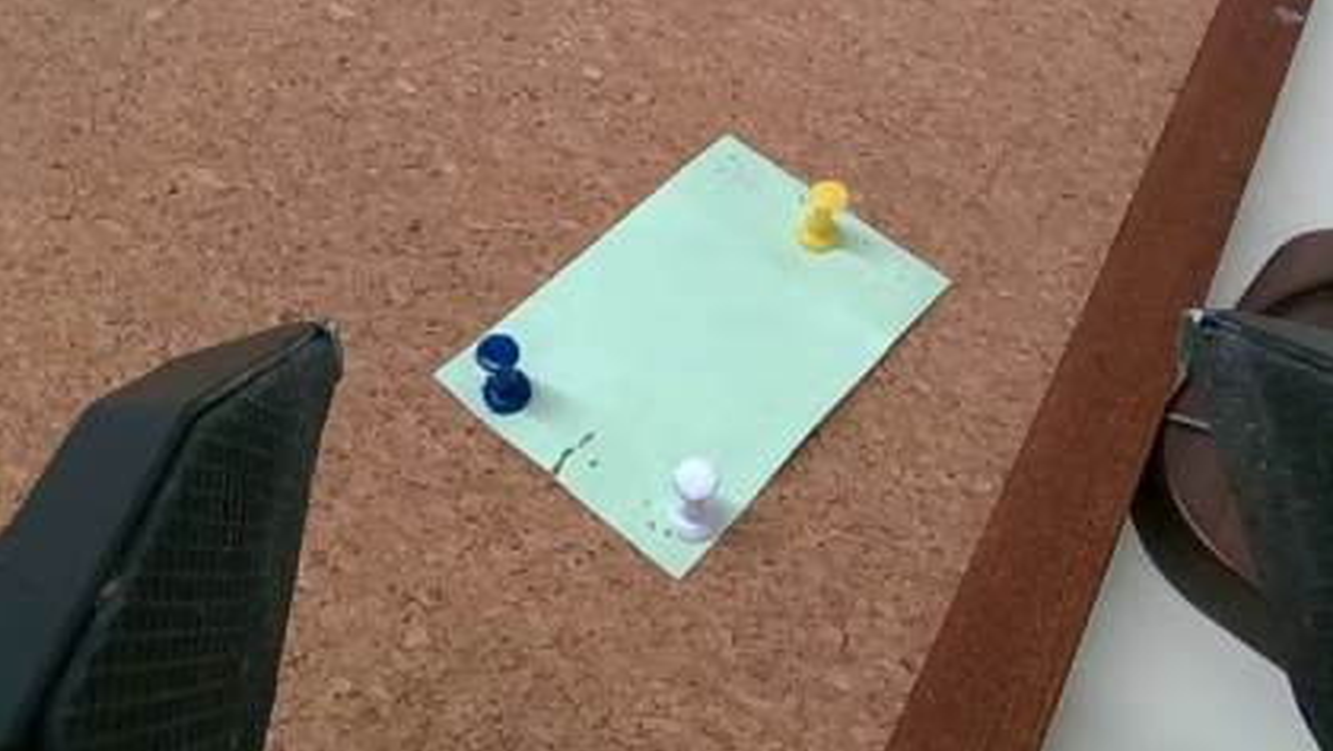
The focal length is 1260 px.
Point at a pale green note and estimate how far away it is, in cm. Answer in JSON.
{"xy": [695, 338], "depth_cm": 20.4}
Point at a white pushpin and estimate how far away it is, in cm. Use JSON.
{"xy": [695, 513], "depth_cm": 17.9}
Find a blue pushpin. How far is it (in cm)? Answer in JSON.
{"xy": [497, 354], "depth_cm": 18.6}
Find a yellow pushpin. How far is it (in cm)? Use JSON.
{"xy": [822, 230], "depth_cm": 21.8}
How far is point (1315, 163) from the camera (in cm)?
26.3
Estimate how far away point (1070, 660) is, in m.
0.171
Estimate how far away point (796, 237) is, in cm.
22.0
